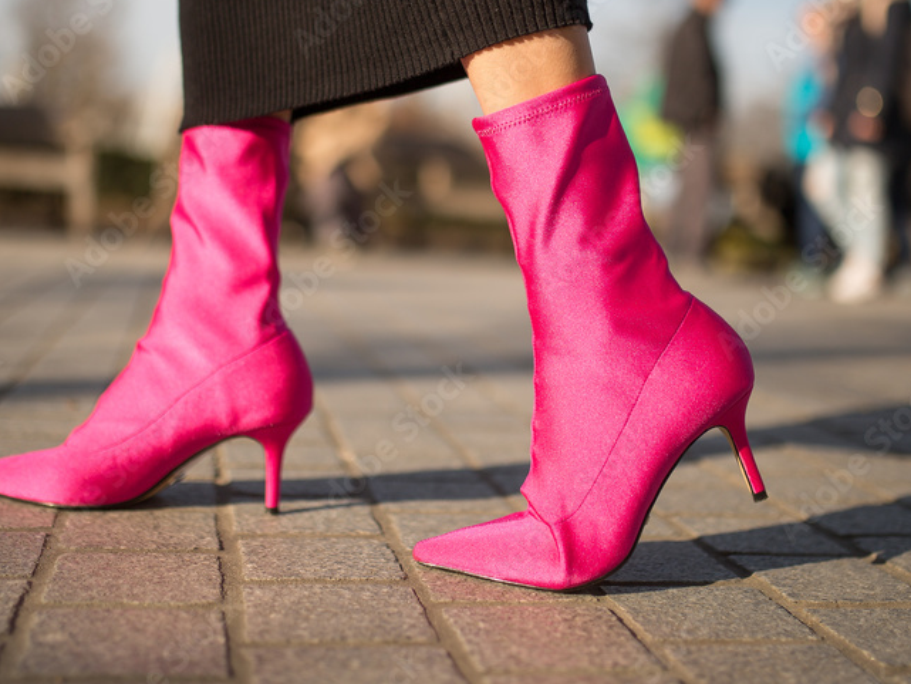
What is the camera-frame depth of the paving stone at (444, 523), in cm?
191.8
